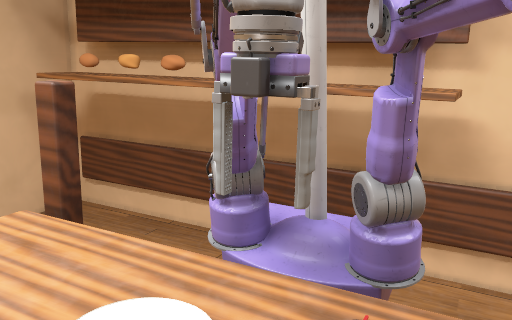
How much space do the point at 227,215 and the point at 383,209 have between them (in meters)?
0.360

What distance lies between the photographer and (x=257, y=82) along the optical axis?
41.6cm

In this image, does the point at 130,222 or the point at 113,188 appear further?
the point at 113,188

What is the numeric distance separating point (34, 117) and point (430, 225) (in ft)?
9.369

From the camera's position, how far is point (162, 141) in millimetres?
3402

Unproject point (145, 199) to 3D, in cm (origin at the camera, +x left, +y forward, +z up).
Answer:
(85.8, 358.5, -30.7)

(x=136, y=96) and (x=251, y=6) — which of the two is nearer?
(x=251, y=6)

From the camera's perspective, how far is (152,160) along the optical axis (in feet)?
11.182

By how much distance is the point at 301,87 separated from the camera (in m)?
0.429

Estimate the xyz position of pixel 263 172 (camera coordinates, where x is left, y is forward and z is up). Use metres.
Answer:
(-0.018, 1.089, -0.029)

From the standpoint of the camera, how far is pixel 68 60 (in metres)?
3.666

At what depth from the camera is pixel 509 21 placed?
89.04 inches

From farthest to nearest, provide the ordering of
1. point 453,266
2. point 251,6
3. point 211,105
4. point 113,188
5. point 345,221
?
point 113,188, point 211,105, point 453,266, point 345,221, point 251,6

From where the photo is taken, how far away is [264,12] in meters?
0.417

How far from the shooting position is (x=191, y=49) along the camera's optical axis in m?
3.141

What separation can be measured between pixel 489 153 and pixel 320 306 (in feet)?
6.917

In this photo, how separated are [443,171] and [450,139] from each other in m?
0.180

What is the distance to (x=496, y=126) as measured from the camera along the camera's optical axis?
7.779ft

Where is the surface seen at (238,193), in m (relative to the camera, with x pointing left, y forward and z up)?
(0.040, 1.067, -0.077)

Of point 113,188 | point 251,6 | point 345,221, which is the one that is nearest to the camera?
point 251,6

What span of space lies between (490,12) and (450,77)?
2038mm

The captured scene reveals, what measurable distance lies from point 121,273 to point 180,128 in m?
2.628

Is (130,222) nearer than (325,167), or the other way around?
(325,167)
